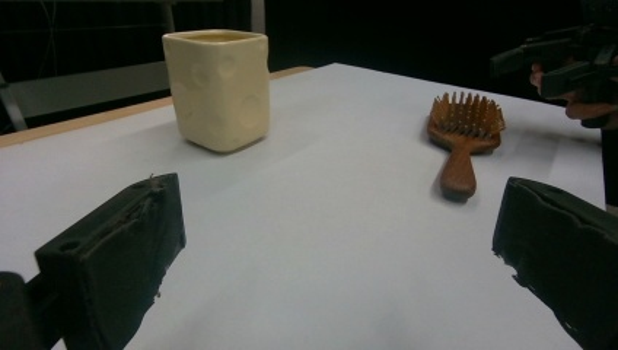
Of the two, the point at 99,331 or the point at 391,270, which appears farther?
the point at 391,270

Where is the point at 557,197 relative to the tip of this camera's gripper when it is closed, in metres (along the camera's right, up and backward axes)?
(0.045, 0.003, 0.045)

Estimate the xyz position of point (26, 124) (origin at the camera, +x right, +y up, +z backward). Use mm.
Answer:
(-1256, 225, -1397)

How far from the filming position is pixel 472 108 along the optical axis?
387 millimetres

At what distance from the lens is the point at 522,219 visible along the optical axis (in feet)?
0.241

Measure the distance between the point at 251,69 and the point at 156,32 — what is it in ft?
5.605

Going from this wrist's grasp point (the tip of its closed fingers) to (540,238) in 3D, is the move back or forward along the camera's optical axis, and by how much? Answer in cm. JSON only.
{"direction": "back", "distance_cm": 4.4}

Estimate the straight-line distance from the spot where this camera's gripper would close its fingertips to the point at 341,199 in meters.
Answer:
0.160

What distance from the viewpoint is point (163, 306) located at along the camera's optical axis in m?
0.176

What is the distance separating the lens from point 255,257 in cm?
21.0

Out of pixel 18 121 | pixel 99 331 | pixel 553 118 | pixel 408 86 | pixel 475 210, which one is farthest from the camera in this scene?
pixel 18 121

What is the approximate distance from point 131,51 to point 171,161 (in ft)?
5.412

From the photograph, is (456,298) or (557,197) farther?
(456,298)

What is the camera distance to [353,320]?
0.174 meters

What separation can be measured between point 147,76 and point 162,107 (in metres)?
1.467

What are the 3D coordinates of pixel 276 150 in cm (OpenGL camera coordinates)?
(-3.6, 2.6, -34.4)

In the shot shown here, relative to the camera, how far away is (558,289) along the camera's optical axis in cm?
6.6

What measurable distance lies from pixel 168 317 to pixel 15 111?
167.4cm

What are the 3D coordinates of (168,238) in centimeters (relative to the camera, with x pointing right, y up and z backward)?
(-3.7, -1.7, -8.4)

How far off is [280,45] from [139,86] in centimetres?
79.5

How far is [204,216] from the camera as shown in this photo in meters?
0.244

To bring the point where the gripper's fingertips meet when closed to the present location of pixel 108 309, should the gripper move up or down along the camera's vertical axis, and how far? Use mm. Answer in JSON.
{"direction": "down", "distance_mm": 19}

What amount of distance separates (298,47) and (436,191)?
1.325 meters

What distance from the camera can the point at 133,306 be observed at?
70mm

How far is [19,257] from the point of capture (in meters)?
0.202

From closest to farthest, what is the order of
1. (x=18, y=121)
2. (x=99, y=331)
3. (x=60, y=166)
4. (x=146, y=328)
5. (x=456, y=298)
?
(x=99, y=331) < (x=146, y=328) < (x=456, y=298) < (x=60, y=166) < (x=18, y=121)
